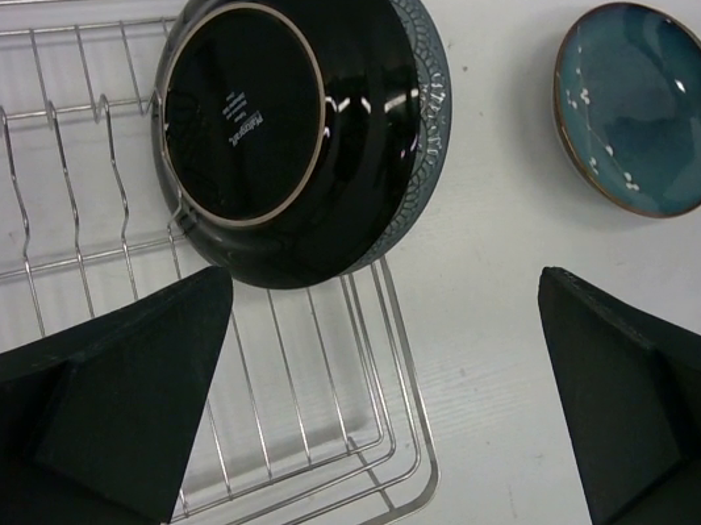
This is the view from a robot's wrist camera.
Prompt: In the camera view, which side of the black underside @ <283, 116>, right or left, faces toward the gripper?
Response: right

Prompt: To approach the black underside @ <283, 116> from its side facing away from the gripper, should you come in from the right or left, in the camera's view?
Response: left

